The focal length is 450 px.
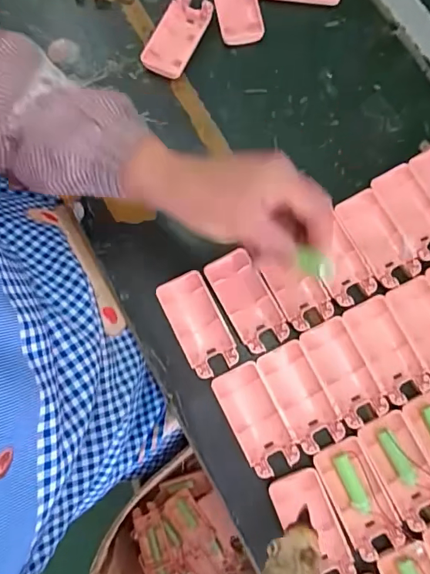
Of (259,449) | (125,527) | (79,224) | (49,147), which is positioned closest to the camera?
(49,147)

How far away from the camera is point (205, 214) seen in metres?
0.30

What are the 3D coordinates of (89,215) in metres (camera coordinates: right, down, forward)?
(-0.125, -0.071, 0.447)

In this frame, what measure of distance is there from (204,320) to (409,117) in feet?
1.00

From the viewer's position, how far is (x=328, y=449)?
1.292ft

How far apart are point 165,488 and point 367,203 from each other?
0.59 meters

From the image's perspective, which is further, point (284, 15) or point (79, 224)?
point (284, 15)

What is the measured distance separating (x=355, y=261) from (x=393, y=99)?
0.19m

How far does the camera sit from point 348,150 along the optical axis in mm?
463

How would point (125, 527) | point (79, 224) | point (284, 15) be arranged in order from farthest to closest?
point (125, 527), point (284, 15), point (79, 224)

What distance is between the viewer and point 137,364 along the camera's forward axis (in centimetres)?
42.7

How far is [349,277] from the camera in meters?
0.43

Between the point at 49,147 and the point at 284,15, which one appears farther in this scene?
the point at 284,15

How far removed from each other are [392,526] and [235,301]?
23.4cm

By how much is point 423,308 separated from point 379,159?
159 millimetres

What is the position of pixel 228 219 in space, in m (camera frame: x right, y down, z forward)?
(0.009, -0.044, 0.296)

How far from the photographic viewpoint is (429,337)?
0.41 metres

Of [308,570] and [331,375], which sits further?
[331,375]

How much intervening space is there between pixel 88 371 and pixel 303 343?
19.1cm

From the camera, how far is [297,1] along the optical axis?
1.616 feet

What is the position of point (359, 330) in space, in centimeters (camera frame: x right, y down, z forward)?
(13.3, 4.0, 41.4)

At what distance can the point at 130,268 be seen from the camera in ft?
1.52

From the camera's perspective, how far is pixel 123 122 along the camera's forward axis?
0.30 m
